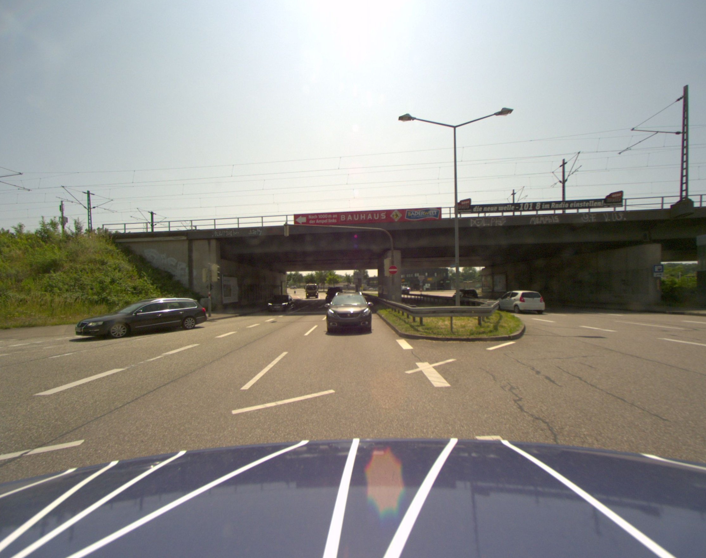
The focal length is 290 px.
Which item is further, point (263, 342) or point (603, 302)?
point (603, 302)

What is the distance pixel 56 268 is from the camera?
69.1 feet

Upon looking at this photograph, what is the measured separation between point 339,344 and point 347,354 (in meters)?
1.46

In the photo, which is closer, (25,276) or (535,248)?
(25,276)

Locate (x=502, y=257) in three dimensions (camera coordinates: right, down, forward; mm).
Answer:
(17591, -2469, 34050)

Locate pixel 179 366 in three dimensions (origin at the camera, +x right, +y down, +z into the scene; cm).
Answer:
(-415, 209, 686)

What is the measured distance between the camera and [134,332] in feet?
38.1

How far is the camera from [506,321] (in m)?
12.1

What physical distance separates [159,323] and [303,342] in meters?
7.13

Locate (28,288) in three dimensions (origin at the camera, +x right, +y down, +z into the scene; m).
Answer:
(-20.01, 0.63, 18.02)

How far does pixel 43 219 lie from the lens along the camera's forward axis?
25.5 metres

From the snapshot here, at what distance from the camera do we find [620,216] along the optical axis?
21.3 meters

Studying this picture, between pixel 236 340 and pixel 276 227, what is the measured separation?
15.8 meters

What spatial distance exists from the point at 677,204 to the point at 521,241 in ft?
32.9

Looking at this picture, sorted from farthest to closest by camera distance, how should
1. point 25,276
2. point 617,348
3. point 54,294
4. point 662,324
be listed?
point 25,276
point 54,294
point 662,324
point 617,348

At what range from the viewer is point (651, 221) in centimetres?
2113

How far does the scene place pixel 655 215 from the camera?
69.2 feet

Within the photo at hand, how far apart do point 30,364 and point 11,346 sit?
16.8 ft

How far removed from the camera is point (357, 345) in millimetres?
8910

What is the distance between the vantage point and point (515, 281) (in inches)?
1561

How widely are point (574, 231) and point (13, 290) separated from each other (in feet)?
134

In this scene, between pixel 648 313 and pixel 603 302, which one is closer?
pixel 648 313

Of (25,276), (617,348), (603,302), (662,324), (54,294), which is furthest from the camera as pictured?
(603,302)
